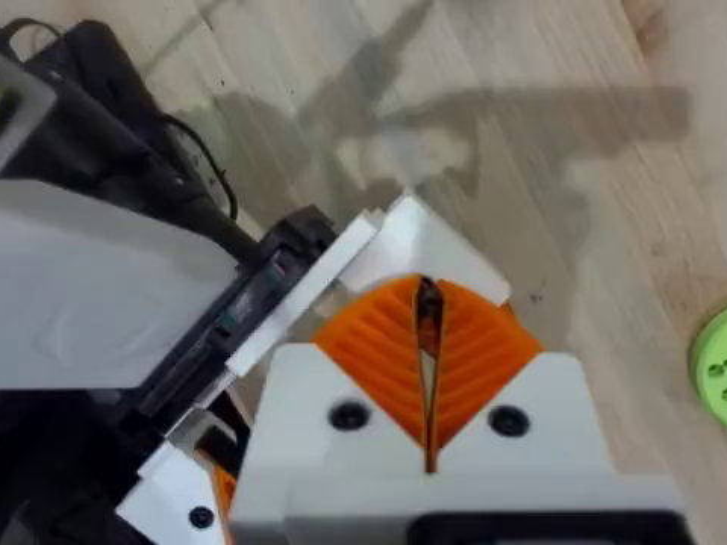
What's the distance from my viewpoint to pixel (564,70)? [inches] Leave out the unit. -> 12.5
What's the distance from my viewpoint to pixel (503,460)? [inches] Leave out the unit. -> 4.1
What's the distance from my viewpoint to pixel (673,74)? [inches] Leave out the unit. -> 12.0
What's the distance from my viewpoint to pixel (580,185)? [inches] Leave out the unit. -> 13.0
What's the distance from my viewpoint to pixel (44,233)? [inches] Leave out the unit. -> 5.2
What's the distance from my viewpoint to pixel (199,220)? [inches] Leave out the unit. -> 8.0
